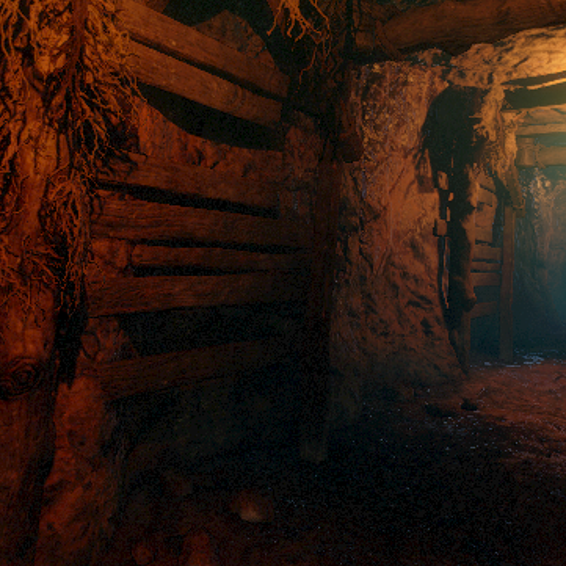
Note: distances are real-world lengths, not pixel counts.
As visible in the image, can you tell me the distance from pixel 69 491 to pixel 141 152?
2.03 metres

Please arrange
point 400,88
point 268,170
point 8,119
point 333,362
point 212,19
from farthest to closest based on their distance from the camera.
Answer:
point 400,88 → point 333,362 → point 268,170 → point 212,19 → point 8,119

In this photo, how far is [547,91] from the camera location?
22.1 ft

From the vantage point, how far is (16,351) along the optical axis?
8.03 ft

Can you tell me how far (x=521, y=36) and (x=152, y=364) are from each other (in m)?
5.36

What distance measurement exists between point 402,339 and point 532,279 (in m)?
6.94

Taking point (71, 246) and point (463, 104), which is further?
point (463, 104)

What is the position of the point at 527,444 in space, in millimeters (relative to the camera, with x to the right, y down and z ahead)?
(2209, 1402, 4693)

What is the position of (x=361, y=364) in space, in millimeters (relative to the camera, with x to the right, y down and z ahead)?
(1017, 976, 6610)

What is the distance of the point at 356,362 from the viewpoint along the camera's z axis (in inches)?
240

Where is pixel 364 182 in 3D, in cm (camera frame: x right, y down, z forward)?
(100, -125, 595)

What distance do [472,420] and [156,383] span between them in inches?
141

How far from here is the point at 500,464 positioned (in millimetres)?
4294

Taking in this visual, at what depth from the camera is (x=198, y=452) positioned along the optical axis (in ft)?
15.0

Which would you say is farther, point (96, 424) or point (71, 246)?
point (96, 424)

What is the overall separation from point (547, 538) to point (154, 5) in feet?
14.4

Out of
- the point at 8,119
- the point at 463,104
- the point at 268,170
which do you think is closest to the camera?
the point at 8,119

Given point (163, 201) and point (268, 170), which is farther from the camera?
point (268, 170)

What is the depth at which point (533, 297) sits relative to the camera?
12294 millimetres

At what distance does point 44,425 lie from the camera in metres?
2.72

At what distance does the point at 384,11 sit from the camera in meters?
4.13

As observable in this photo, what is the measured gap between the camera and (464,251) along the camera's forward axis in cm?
733

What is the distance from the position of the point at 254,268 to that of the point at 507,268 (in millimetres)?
6956
